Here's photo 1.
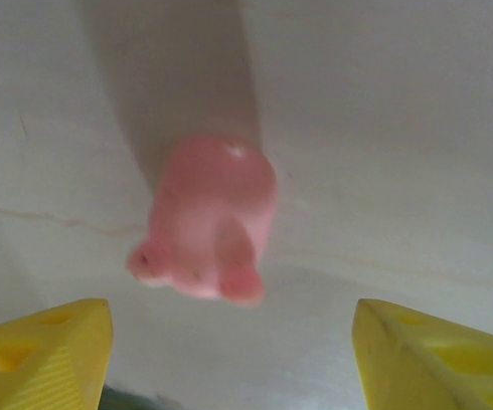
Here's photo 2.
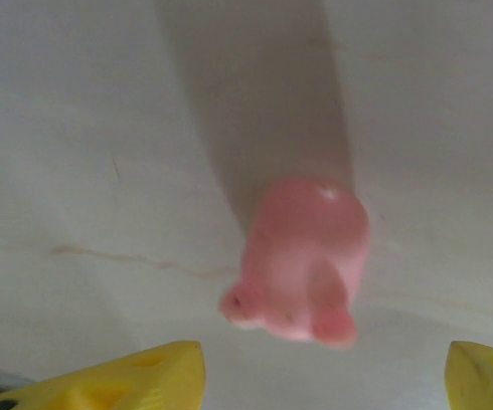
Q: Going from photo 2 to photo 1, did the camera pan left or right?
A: right
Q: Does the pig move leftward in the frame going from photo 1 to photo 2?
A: no
